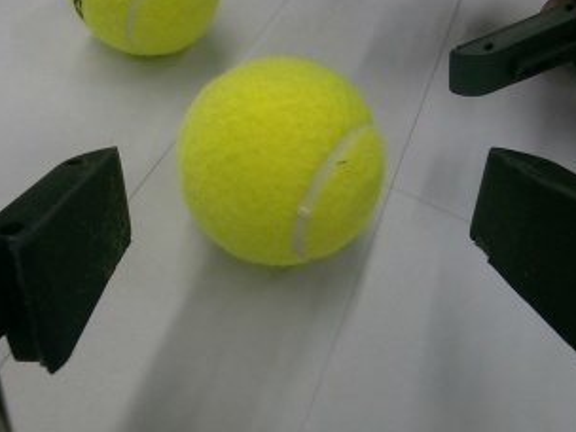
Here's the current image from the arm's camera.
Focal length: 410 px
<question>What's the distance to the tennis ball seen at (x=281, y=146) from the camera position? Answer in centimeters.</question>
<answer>Roughly 10.6 cm.</answer>
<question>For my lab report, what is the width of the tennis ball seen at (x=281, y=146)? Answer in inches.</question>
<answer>About 2.4 in.</answer>
